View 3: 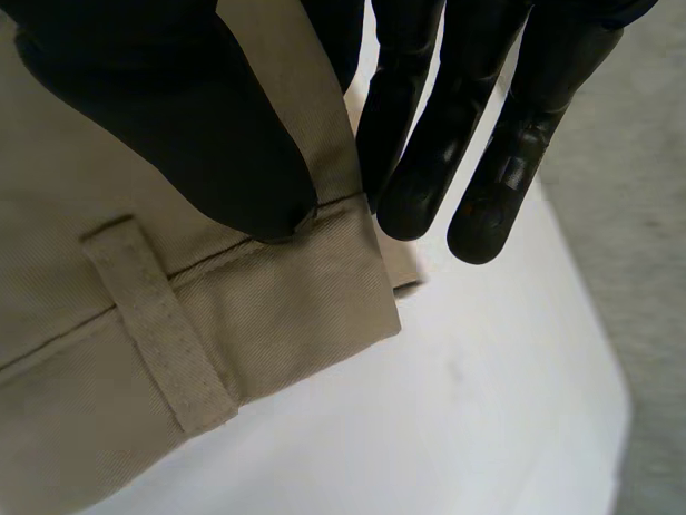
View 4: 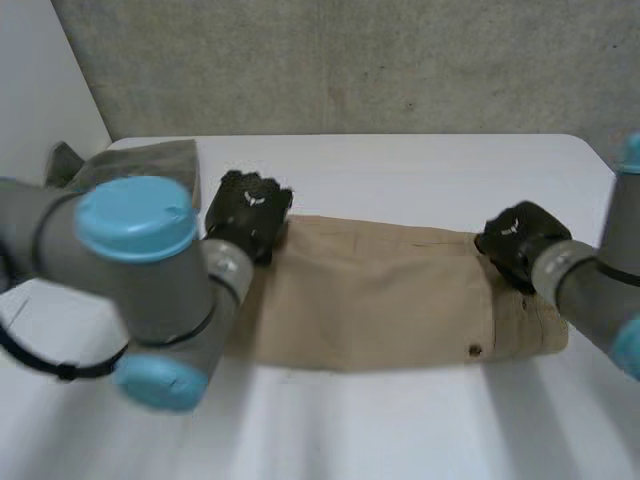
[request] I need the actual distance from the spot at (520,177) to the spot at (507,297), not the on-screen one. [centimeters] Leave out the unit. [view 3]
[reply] 35.0
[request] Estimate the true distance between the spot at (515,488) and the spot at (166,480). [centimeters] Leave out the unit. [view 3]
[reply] 28.4
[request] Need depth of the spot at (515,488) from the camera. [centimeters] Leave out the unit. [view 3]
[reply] 34.7
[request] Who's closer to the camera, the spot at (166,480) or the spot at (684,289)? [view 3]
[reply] spot at (166,480)
